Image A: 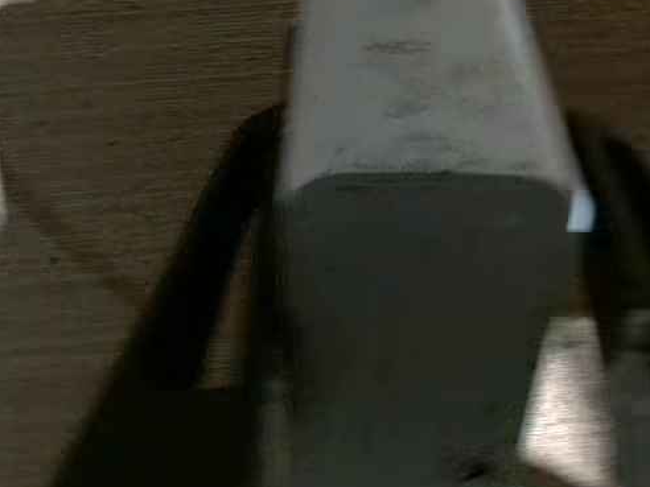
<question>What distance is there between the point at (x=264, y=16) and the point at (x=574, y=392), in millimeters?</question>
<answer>I'd say 85 mm.</answer>
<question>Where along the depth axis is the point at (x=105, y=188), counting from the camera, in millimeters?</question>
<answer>It's about 143 mm away.</answer>
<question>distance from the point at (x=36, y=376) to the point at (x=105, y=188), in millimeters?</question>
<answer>It comes to 36 mm.</answer>
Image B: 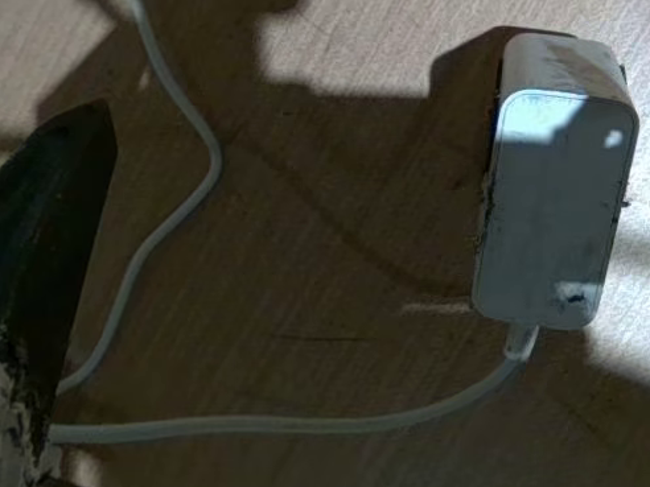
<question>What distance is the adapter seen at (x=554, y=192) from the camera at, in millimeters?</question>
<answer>I'd say 171 mm.</answer>
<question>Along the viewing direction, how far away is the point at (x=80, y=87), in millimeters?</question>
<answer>249 mm, roughly.</answer>
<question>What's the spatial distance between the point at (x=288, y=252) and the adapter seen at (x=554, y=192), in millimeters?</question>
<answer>95 mm or so.</answer>
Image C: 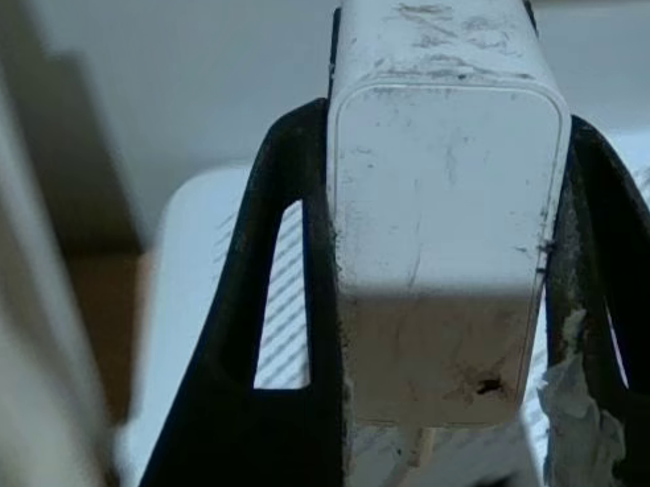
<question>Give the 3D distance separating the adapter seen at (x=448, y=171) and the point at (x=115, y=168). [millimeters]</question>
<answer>Estimated: 193 mm.</answer>
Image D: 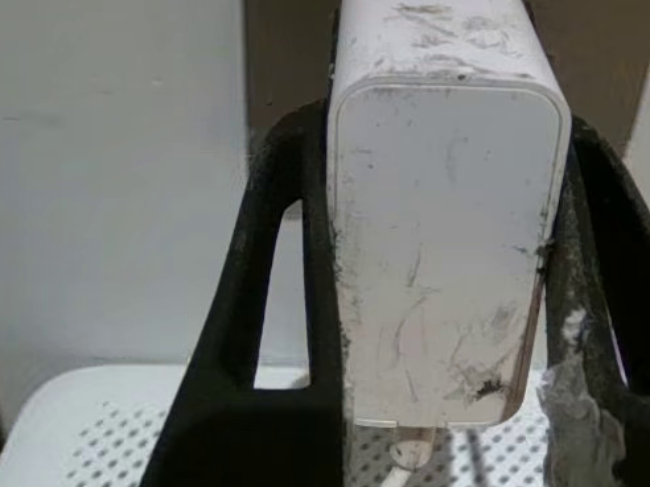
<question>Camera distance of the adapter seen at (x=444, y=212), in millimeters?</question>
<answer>The camera is 115 mm from the adapter seen at (x=444, y=212).</answer>
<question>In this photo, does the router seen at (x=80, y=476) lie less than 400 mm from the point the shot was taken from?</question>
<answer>Yes</answer>
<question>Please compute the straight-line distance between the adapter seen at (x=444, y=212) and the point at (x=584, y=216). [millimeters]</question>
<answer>Estimated: 18 mm.</answer>
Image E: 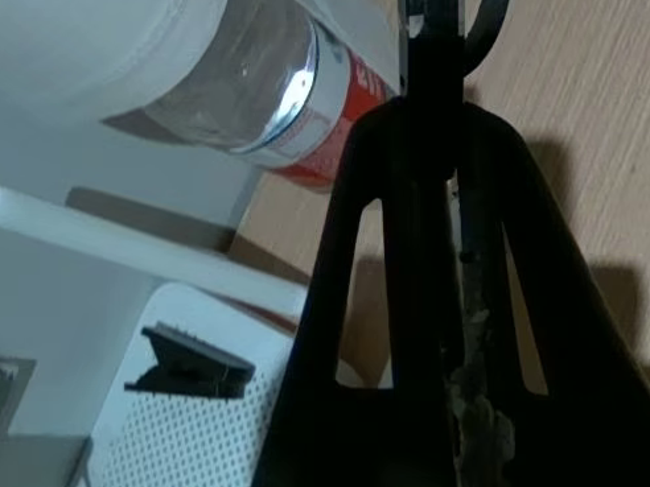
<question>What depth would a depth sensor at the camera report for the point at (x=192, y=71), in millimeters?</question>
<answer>Maybe 271 mm.</answer>
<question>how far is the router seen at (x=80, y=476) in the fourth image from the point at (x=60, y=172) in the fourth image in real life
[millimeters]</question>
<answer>roughly 75 mm</answer>
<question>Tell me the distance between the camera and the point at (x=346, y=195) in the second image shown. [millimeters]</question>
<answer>Depth: 241 mm.</answer>
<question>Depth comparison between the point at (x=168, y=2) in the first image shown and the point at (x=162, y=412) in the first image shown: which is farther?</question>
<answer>Farther: the point at (x=168, y=2) in the first image shown</answer>
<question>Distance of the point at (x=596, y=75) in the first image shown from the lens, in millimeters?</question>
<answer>Looks like 139 mm.</answer>
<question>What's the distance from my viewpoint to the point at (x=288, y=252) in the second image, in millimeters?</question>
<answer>Around 247 mm.</answer>
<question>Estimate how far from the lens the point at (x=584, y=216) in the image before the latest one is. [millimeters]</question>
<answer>Approximately 108 mm.</answer>
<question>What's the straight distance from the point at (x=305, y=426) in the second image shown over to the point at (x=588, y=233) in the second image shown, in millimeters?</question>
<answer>Approximately 113 mm.</answer>
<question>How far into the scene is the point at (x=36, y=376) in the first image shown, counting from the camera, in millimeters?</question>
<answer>I'd say 153 mm.</answer>
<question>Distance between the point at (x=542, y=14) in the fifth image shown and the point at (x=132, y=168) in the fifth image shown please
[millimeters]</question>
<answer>214 mm or so.</answer>
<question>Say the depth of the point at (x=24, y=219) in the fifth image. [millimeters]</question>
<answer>Around 312 mm.</answer>
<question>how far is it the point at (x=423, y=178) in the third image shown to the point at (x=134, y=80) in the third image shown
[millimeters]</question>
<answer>~168 mm</answer>
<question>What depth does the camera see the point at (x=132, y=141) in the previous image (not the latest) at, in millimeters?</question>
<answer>Depth: 211 mm.</answer>
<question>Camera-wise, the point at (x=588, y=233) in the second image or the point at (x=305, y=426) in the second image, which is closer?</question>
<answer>I'd say the point at (x=588, y=233) in the second image.</answer>
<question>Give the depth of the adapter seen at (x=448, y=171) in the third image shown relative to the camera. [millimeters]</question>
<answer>Looks like 107 mm.</answer>
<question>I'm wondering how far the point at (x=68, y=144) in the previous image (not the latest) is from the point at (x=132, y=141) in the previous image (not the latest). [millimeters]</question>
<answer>roughly 16 mm</answer>
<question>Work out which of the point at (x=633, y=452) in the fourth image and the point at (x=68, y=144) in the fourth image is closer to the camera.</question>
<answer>The point at (x=633, y=452) in the fourth image, I think.</answer>
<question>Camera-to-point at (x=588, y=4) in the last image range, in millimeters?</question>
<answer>It's 408 mm away.</answer>
